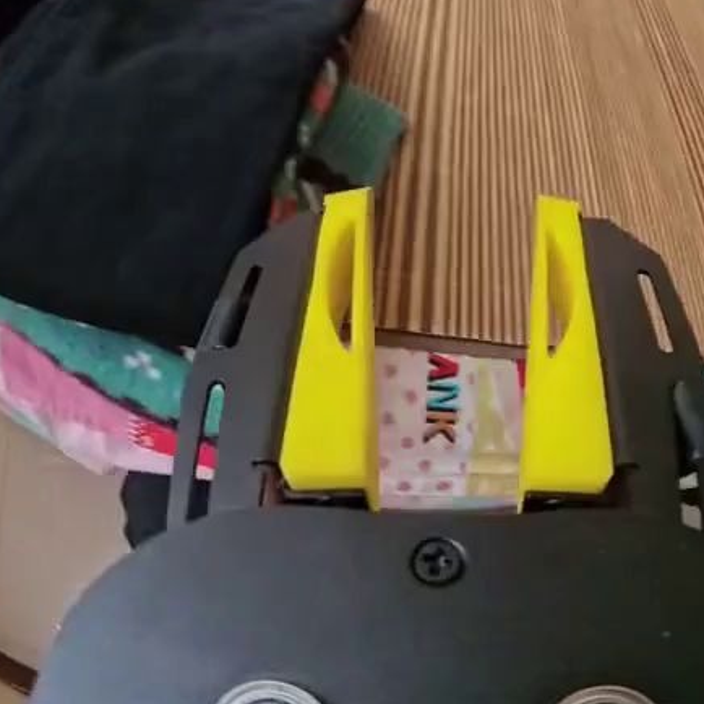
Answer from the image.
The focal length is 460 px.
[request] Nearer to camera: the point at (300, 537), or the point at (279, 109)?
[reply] point at (300, 537)
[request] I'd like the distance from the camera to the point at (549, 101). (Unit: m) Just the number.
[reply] 0.373
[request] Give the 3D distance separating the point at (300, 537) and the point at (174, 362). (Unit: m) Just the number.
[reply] 0.186
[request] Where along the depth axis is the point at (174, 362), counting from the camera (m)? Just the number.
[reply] 0.227
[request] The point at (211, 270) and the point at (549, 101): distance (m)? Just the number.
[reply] 0.363
